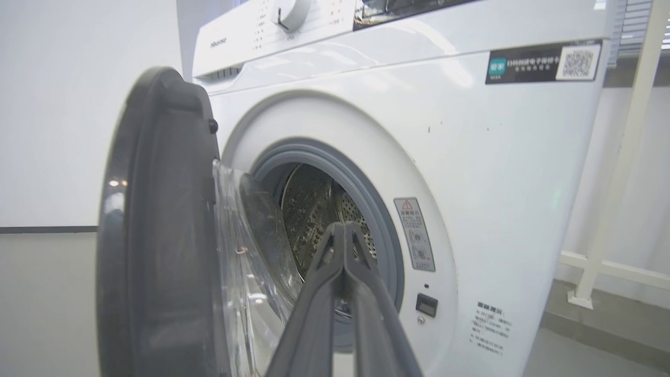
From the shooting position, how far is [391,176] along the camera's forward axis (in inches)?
10.28

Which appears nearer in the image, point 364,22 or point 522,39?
point 522,39

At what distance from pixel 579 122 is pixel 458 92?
78mm

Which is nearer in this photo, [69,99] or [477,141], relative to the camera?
[477,141]

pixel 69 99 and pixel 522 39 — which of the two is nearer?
pixel 522 39

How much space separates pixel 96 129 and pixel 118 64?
0.347 metres

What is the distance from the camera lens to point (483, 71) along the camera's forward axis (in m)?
0.186

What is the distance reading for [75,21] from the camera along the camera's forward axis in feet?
3.699

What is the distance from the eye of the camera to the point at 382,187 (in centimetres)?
27.1

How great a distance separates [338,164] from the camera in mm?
298

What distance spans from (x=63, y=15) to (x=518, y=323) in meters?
1.868

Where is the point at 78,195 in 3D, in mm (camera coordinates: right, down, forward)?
(-1376, 56, 1343)

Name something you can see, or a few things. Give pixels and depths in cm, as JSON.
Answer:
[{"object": "control dial", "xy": [290, 13], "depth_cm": 27.3}, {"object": "grey gasket", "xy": [324, 153], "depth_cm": 30.7}]

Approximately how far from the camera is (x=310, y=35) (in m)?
0.274

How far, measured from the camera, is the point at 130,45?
4.130ft

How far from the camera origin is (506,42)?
0.176 m

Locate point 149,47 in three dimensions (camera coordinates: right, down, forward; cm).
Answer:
(-95.2, -70.8, 130.3)

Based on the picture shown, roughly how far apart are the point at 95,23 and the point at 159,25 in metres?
0.273
